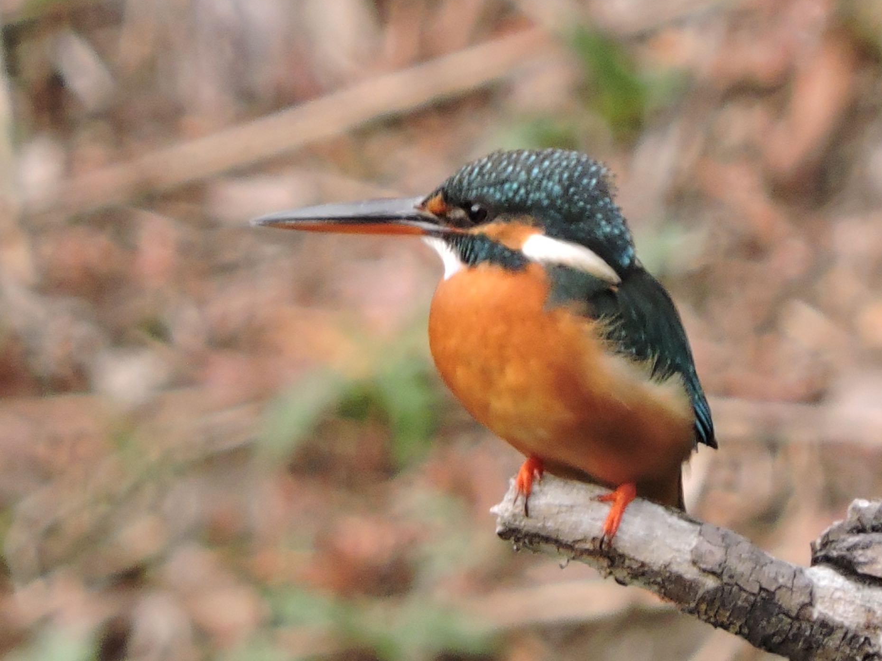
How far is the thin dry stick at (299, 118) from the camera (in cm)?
544.3
